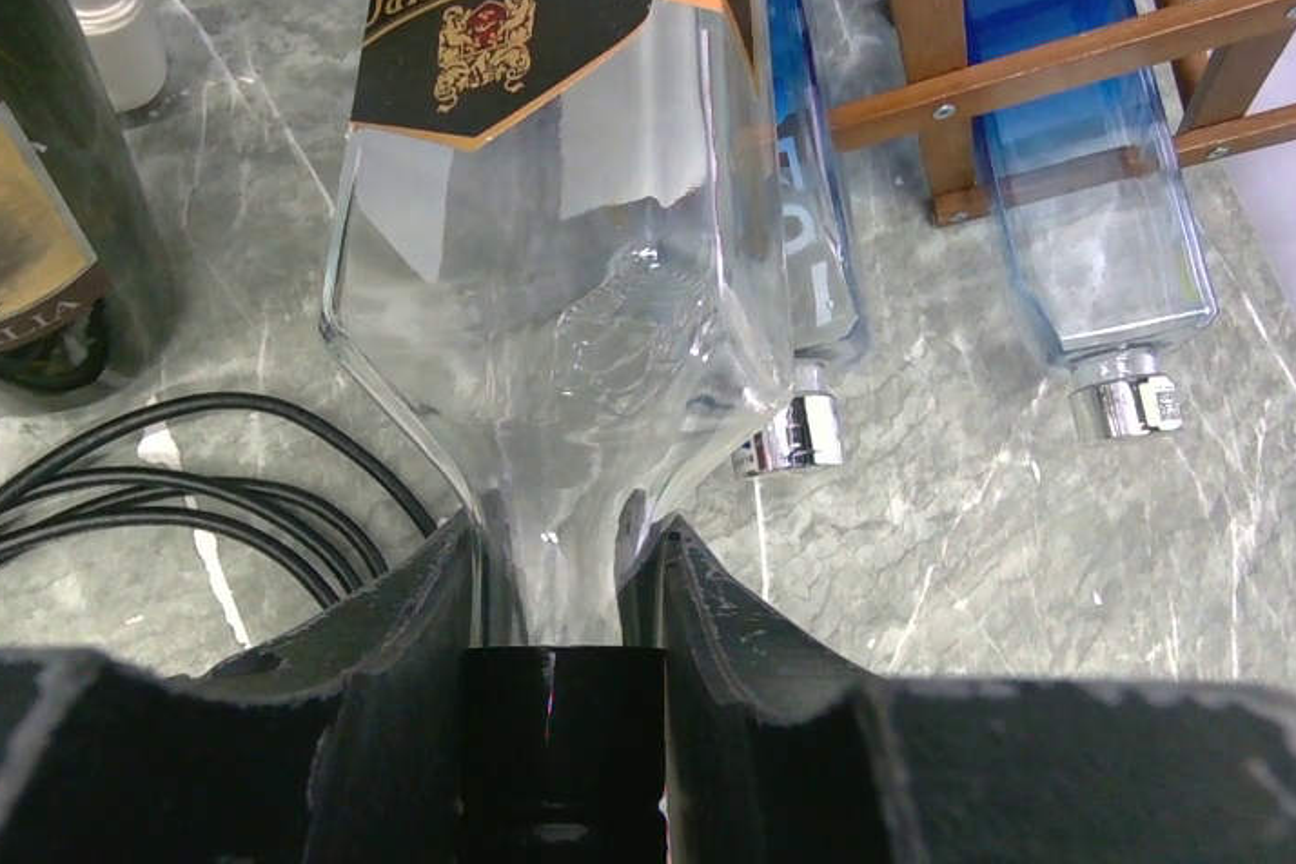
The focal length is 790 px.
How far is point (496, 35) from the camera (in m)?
0.115
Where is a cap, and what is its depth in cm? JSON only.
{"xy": [1124, 409], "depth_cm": 28.6}
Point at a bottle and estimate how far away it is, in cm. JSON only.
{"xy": [6, 269], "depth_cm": 14.5}
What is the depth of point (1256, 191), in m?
0.513
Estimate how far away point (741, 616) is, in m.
0.092
